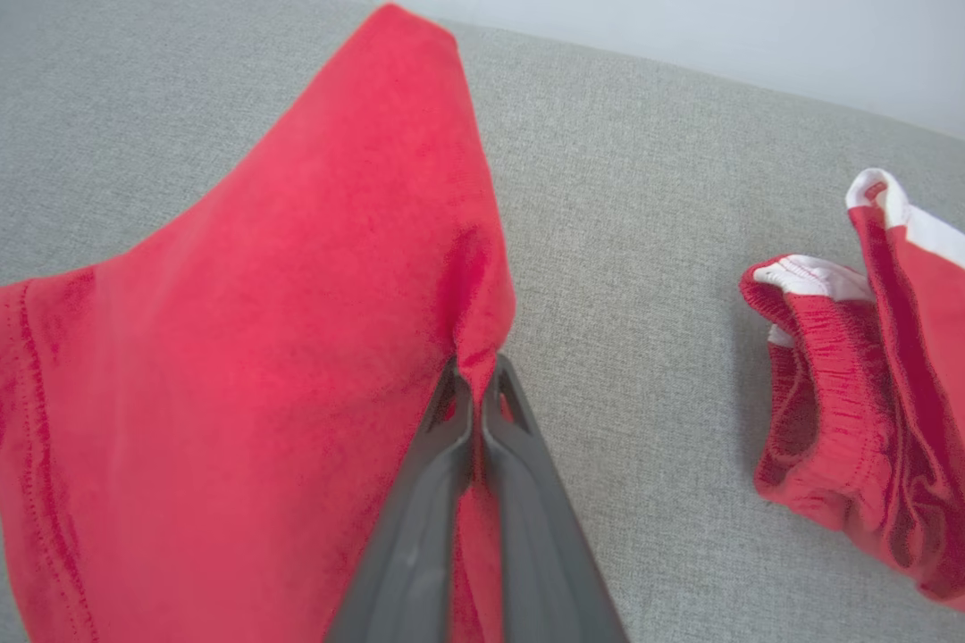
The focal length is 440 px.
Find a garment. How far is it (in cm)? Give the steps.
Location: (916, 447)
Opposite edges: (902, 189), (902, 572)
Size in pixels = 572 - 189 = 383 px
True size ≈ 12.8 cm
Depth = focal length · true size / size in pixels = 440 · 12.8 / 383 = 14.7 cm
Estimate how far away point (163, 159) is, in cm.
22.5
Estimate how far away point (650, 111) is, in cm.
27.2
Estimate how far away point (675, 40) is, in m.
0.364
